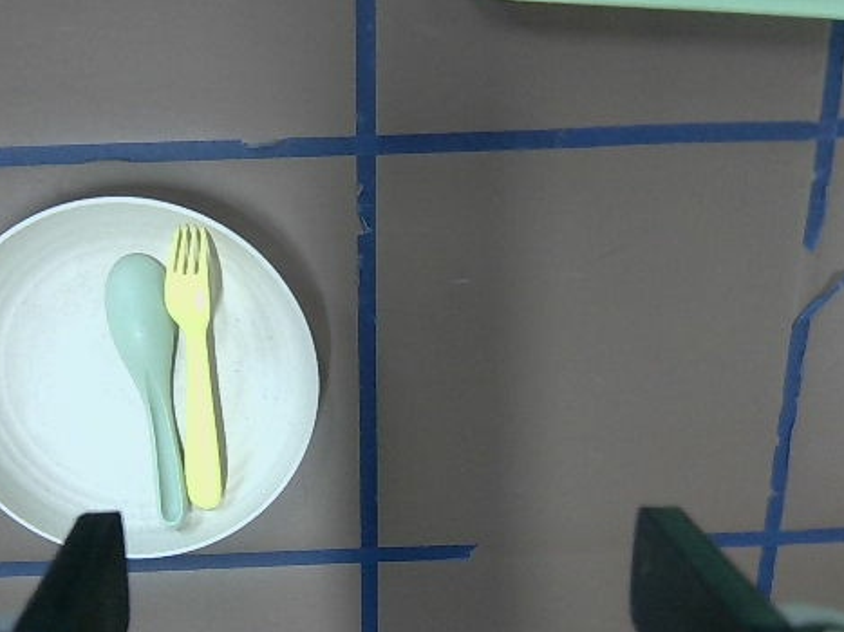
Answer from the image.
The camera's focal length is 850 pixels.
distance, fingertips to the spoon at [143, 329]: 0.304 meters
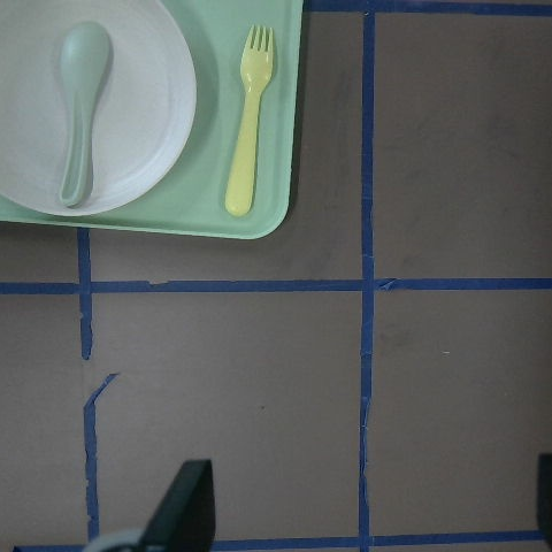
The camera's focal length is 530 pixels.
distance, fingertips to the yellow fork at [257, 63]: 0.379 meters
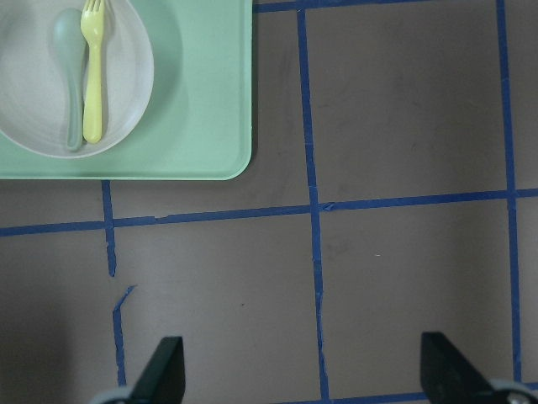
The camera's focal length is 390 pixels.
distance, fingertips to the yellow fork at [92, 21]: 0.433 meters
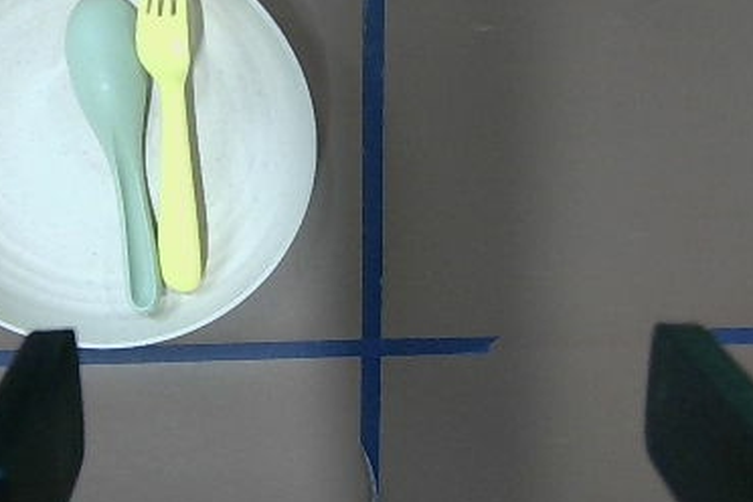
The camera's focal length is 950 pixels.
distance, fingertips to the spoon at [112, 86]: 0.284 meters
